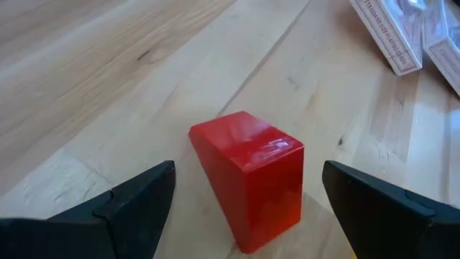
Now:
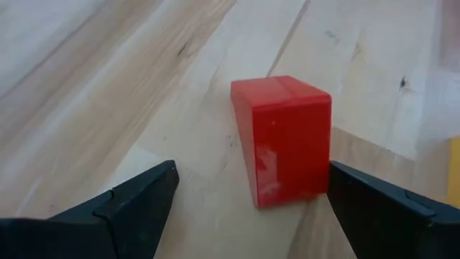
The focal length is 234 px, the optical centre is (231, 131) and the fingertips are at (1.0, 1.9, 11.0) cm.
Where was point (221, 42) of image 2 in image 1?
[187, 58]
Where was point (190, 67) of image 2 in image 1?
[149, 77]
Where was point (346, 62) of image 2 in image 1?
[300, 109]
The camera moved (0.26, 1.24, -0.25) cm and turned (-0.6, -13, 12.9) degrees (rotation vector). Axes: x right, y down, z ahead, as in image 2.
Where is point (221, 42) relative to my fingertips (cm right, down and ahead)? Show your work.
Match in image 1: (187, 58)
Lens distortion: small
Without the rotation = (187, 58) rotated by (0.6, 13, -12.9) degrees = (225, 63)
Shift in y = 63 − 42 = 21 px
Pixels from centre = 63 − 131 = -68 px
Depth = (focal length × move down − pixels from centre × move ahead) / shift = (234 × 1.24 − (-68) × (-0.25)) / 21 = (290.16 − 17) / 21 = 273.16 / 21 = 13.0 cm
Right of the camera = (x − centre x) × depth / focal length = (221 − 231) × 13.0 / 234 = -0.6 cm
Down from the camera = (y − centre y) × depth / focal length = (42 − 131) × 13.0 / 234 = -4.9 cm
From the fingertips = (right, down, depth) − fingertips = (-0.6, -4.9, 13.0) − (1.0, 1.9, 11.0) = (-1.6, -6.8, 2.0) cm
If I closed now, would that point be between the fingertips? no
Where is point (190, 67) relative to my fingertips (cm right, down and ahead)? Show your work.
Match in image 1: (149, 77)
Lens distortion: small
Without the rotation = (149, 77) rotated by (0.6, 13, -12.9) degrees = (195, 90)
Shift in y = 90 − 67 = 23 px
Pixels from centre = 90 − 131 = -41 px
Depth = (focal length × move down − pixels from centre × move ahead) / shift = (234 × 1.24 − (-41) × (-0.25)) / 23 = (290.16 − 10.25) / 23 = 279.91 / 23 = 12.2 cm
Right of the camera = (x − centre x) × depth / focal length = (190 − 231) × 12.2 / 234 = -2.1 cm
Down from the camera = (y − centre y) × depth / focal length = (67 − 131) × 12.2 / 234 = -3.3 cm
From the fingertips = (right, down, depth) − fingertips = (-2.1, -3.3, 12.2) − (1.0, 1.9, 11.0) = (-3.1, -5.2, 1.2) cm
If I closed now, would that point be between the fingertips? no
